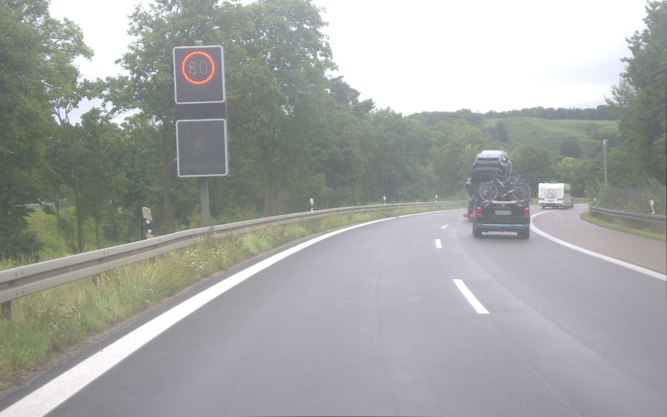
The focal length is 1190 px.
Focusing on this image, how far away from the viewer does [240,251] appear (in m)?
24.4

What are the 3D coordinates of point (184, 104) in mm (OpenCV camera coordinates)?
(-4770, -3219, 38680)

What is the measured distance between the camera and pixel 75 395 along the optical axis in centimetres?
889

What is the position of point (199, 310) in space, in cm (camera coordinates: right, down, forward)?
(-168, 134, 1524)

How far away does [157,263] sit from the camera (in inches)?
737

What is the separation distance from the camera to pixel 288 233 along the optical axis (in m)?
31.3

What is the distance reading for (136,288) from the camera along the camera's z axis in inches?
595

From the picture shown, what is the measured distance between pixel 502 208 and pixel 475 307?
2370 centimetres

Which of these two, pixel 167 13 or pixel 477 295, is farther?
pixel 167 13

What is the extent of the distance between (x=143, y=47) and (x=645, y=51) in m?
35.4

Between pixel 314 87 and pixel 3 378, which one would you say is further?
pixel 314 87

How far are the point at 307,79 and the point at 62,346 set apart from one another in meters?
53.1

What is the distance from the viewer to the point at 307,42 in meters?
65.3

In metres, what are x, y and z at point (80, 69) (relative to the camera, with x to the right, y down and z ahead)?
(-10.71, -5.71, 50.80)

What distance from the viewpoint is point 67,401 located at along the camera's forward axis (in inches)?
338

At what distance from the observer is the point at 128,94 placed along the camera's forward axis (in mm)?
36765

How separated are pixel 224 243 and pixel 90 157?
47.9 m

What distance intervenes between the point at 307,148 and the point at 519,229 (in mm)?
29806

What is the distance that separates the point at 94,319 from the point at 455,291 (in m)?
7.47

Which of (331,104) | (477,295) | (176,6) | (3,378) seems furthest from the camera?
(331,104)

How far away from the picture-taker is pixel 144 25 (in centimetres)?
3924

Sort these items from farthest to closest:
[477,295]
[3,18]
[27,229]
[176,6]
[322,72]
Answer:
[322,72], [27,229], [176,6], [3,18], [477,295]

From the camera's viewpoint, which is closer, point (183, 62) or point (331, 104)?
point (183, 62)
